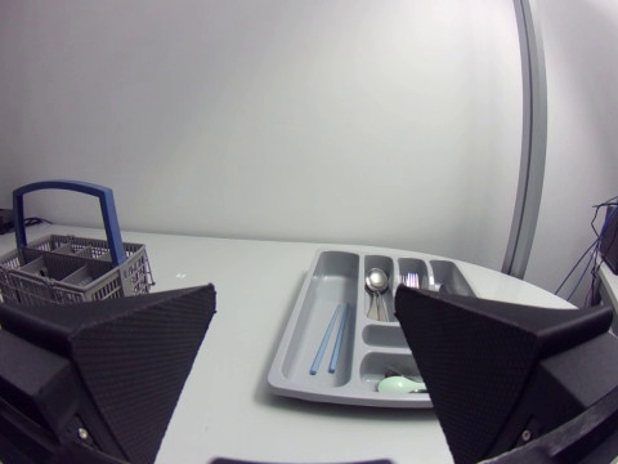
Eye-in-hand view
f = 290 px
For this image, determine the depth of the spot at (135, 161). In inches, please. Digits only. 29.6
From the camera, how far is the drawer organizer at pixel (294, 321), in inches? Digits only. 13.9
What's the distance from my viewpoint to the cutlery basket at pixel (71, 263), in inches? Digits only. 11.7
Taking the spot at (184, 304) as the closer one, how much farther is the spoon at pixel (379, 280), in inches? Digits only. 18.0
Tell me which of the spot at (334, 264) and the spot at (146, 187) sits nearer to the lens. spot at (334, 264)
Between the spoon at pixel (379, 280) and the drawer organizer at pixel (294, 321), what's the distance, in inches? Digits only. 9.3
